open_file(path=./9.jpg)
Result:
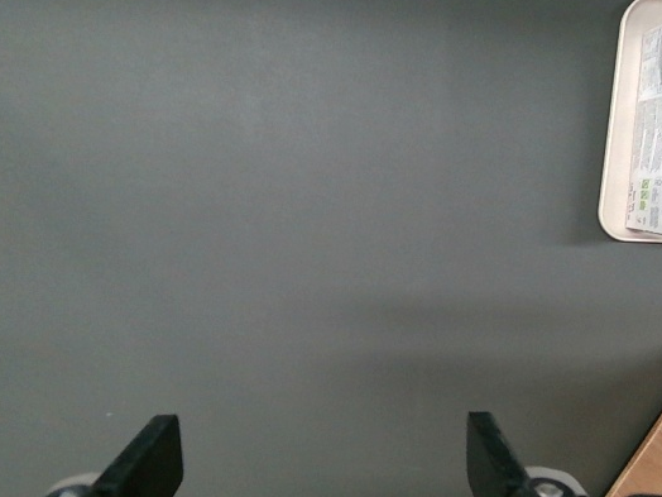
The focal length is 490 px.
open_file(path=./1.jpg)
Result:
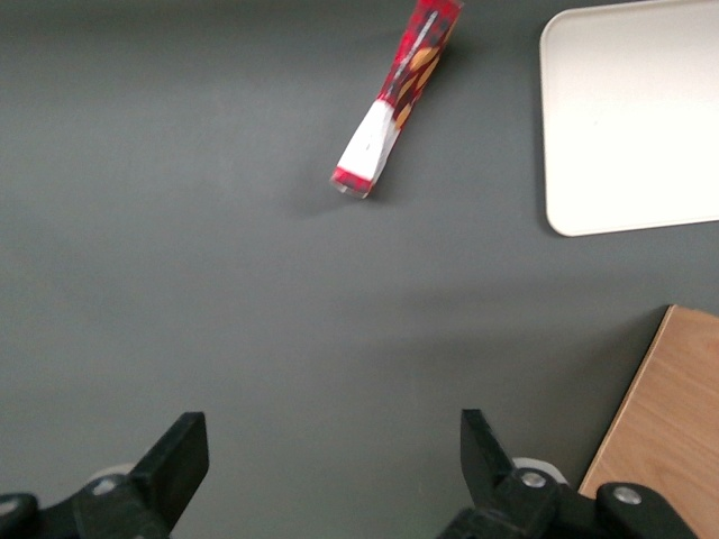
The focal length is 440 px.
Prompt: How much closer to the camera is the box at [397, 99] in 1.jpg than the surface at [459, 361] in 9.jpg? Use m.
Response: 0.138 m.

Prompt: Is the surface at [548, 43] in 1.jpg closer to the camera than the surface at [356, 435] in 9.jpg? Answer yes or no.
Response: Yes.

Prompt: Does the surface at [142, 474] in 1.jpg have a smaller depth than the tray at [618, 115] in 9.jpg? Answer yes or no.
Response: Yes.

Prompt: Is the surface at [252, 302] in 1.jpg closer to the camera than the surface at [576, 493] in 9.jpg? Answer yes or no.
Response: No.

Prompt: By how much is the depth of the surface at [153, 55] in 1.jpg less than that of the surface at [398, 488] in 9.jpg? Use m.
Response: 0.086 m.

